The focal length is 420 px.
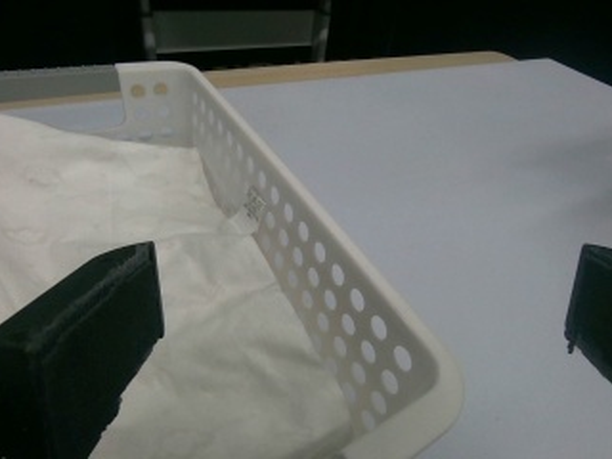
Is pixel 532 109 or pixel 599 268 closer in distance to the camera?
pixel 599 268

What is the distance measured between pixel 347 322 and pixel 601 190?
0.335 meters

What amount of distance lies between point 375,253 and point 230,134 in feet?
0.389

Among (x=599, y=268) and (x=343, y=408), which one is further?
(x=343, y=408)

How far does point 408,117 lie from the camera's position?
0.434m

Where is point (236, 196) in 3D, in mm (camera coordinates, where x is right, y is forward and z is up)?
(-40, 244, 19)

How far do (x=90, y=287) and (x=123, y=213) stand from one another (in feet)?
0.617

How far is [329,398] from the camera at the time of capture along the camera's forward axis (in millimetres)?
155

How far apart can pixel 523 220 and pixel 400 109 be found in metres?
0.189

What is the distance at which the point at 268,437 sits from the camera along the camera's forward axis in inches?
5.96

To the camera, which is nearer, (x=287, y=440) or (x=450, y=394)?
(x=450, y=394)

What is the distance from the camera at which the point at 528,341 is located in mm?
232

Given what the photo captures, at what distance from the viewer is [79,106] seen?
37.1 centimetres

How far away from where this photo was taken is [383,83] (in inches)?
19.52

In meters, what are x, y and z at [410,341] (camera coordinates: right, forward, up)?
(0.035, 0.136, -0.037)

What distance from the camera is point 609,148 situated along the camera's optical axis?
1.441 feet

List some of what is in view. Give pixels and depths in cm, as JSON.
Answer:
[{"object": "cloth", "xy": [115, 218], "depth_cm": 23.8}]

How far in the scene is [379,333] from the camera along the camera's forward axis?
15.8 cm
